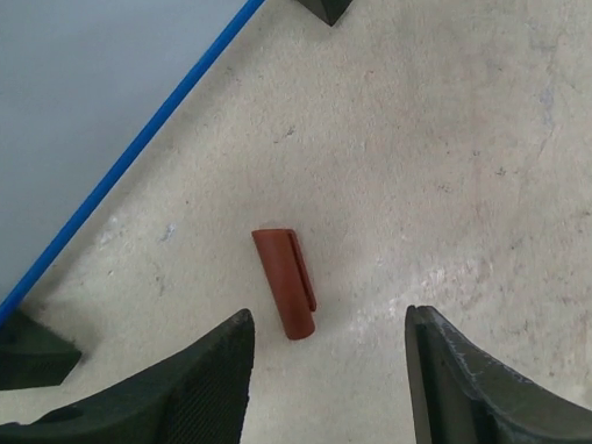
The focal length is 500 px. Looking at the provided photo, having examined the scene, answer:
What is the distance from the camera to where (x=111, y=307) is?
18.3 cm

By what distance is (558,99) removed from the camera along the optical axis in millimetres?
187

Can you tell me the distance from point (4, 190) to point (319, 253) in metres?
0.100

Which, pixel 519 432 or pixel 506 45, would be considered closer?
pixel 519 432

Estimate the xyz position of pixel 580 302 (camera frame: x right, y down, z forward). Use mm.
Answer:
(123, 35, 200)

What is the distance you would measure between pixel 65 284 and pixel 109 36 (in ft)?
0.316

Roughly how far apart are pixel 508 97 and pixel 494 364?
0.126 meters

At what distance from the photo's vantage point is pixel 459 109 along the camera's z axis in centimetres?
18.4

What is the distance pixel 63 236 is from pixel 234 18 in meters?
0.081

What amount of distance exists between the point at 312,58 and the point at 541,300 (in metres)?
0.134

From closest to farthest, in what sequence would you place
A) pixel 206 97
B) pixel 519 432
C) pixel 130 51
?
1. pixel 519 432
2. pixel 130 51
3. pixel 206 97

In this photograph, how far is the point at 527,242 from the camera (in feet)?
0.636

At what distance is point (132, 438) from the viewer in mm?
66

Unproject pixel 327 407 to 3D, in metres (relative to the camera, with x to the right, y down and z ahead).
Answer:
(0.013, 0.073, 0.195)

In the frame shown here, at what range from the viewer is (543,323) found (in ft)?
0.654

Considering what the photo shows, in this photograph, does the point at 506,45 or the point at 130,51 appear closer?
the point at 130,51

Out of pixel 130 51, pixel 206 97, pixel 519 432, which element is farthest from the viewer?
pixel 206 97

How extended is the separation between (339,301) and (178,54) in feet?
0.335

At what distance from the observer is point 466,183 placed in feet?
0.618

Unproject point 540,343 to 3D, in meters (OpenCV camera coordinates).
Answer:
(0.104, 0.052, 0.200)

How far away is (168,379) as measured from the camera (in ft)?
0.302

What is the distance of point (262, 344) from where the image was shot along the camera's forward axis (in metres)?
0.190

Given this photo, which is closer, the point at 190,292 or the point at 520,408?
the point at 520,408
